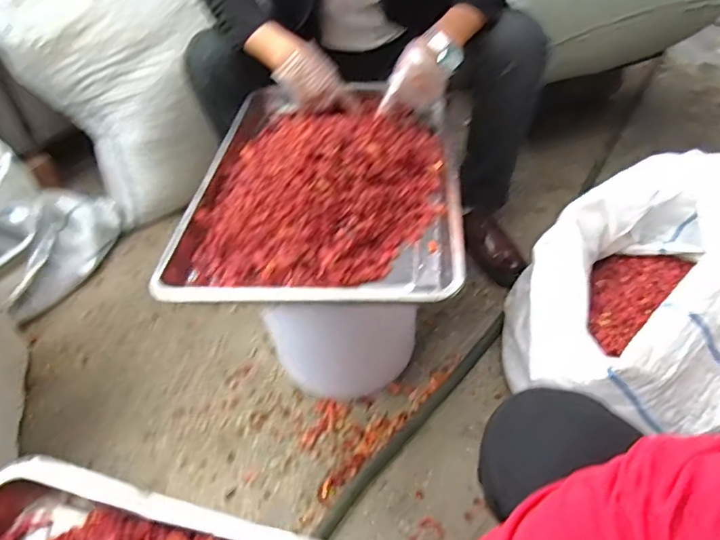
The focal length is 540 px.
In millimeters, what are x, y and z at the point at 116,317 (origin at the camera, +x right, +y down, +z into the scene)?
(-558, 108, 1249)

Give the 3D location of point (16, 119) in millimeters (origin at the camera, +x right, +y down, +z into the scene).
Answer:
(-955, -417, 1512)

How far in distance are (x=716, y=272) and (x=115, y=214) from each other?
1346 millimetres

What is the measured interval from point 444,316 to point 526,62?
20.49 inches

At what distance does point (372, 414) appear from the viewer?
978 mm

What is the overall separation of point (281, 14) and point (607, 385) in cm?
97.5

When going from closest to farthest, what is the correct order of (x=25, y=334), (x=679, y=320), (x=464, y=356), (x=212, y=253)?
(x=679, y=320)
(x=212, y=253)
(x=464, y=356)
(x=25, y=334)

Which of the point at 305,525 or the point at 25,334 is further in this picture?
the point at 25,334

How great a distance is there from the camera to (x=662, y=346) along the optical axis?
2.176 feet

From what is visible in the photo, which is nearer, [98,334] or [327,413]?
[327,413]

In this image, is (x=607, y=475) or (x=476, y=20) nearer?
(x=607, y=475)

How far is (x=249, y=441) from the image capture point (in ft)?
3.203

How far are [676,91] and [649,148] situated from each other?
669mm

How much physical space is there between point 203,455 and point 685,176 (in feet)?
3.261

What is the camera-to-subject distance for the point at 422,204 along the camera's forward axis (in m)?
0.812

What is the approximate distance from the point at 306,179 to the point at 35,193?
0.863 meters

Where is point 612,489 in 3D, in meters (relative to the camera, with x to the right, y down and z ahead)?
(0.142, 0.123, 0.306)

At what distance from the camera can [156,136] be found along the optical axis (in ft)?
4.524

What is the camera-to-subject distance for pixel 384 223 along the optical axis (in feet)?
2.484

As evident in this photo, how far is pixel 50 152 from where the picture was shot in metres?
1.606

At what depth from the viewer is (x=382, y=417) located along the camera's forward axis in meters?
0.969

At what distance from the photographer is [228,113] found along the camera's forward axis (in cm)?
105.5

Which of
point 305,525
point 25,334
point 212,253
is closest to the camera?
point 212,253
